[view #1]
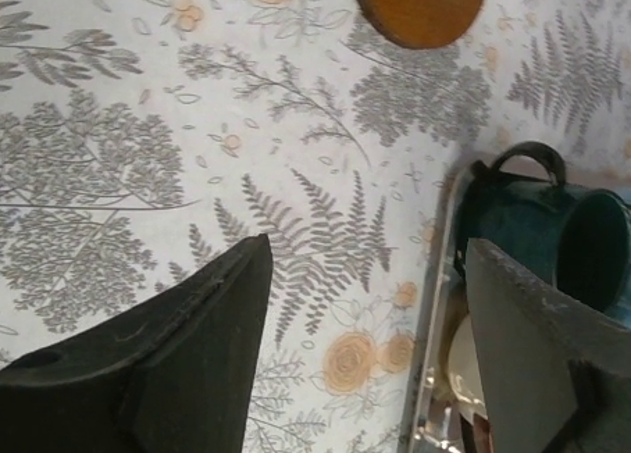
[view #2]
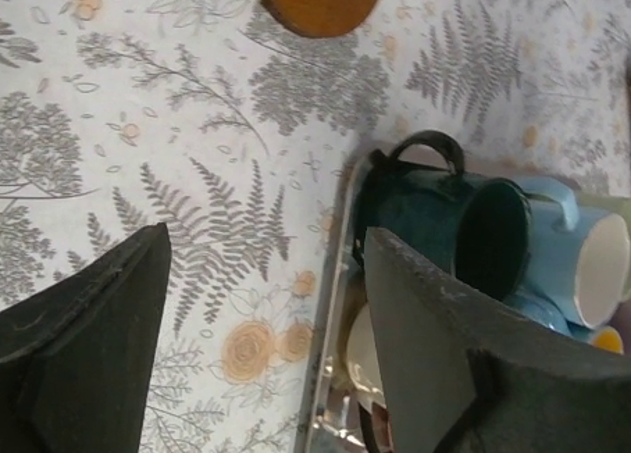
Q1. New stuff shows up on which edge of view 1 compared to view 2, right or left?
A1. left

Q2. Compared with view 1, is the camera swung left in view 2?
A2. no

